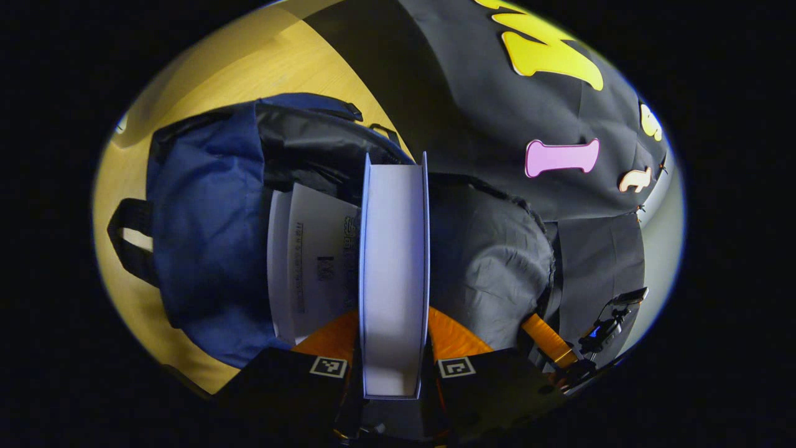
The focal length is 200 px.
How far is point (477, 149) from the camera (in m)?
0.473
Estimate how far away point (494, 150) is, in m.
0.459
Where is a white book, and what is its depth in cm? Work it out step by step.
Position in the image: (388, 290)
Edges: (359, 275), (428, 276)
Size in the image = √((428 − 359)² + (276 − 275)²) = 69 px
Real size ≈ 3.9 cm
Distance from the camera = focal length × real size / size in the image = 200 × 3.9 / 69 = 11.3 cm
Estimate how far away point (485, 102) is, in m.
0.326
